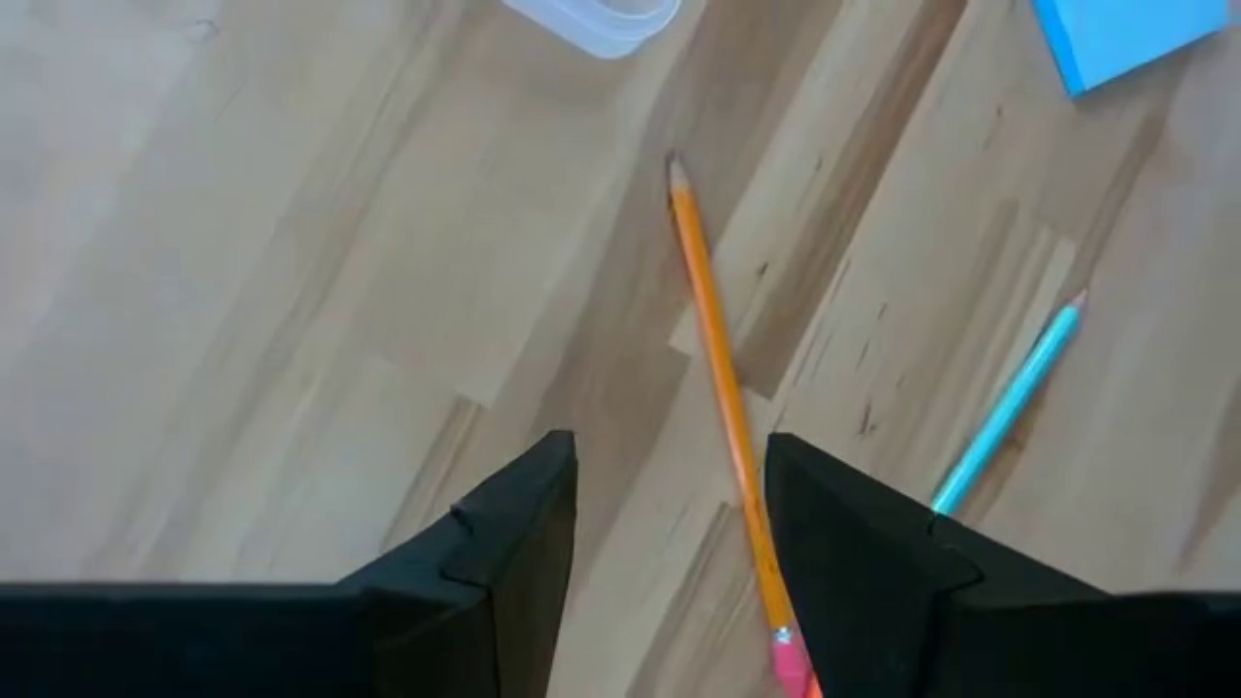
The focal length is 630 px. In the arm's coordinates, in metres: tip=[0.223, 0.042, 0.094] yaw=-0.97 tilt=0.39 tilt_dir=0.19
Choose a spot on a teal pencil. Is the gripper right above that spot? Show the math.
Teal pencil: at (1057, 336)
Where the gripper would land: (602, 408)
Error right in the picture ≈ 0.179 m
Error up in the picture ≈ 0.025 m
Picture right, in the arm's axes = (cos(yaw), sin(yaw)) = (cos(-0.97), sin(-0.97)) = (0.565, -0.825)
Picture up, in the arm's axes = (-sin(yaw), cos(yaw)) = (0.825, 0.565)
Move = error right · picture right + error up · picture up = 0.179 · (0.565, -0.825) + 0.025 · (0.825, 0.565) = (0.122, -0.134) m
Target = tip + move = (0.223, 0.042) + (0.122, -0.134) = (0.345, -0.092) m
Distance to move = √(0.122² + (-0.134)²) = 0.181 m
Lined up (within 0.02 m)? 0.181 ≥ 0.02, so no
